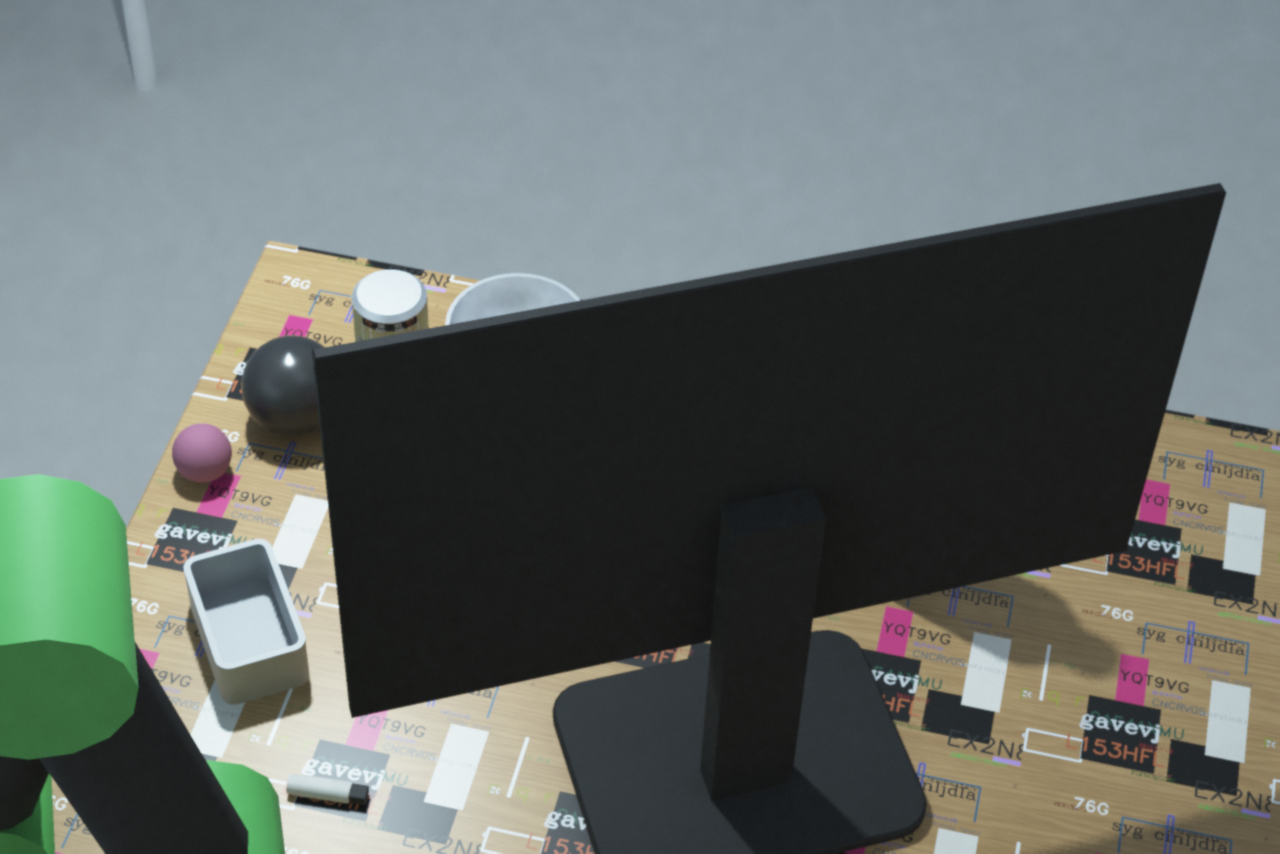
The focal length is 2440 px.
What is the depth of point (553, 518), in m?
1.37
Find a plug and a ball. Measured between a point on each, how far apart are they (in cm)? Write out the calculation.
Plug: pixel (327, 789), depth ≈ 158.8 cm
Ball: pixel (201, 452), depth ≈ 174.3 cm
Offset across the image ≈ 24.4 cm
Depth offset = 174.3 - 158.8 = 15.5 cm
Distance = √(offset across the image² + depth offset²) = √(24.4² + 15.5²) = 28.9 cm
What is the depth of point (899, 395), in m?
1.38
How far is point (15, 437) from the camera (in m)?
2.77
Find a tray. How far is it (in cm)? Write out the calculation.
Pixel: (247, 621)
Edges: (201, 636), (293, 605)
Size in pixels = √((293 - 201)² + (636 - 605)²) = 97 px
Physical size ≈ 6.7 cm
Distance = focal length · physical size / size in pixels = 2440 · 6.7 / 97 = 168.5 cm
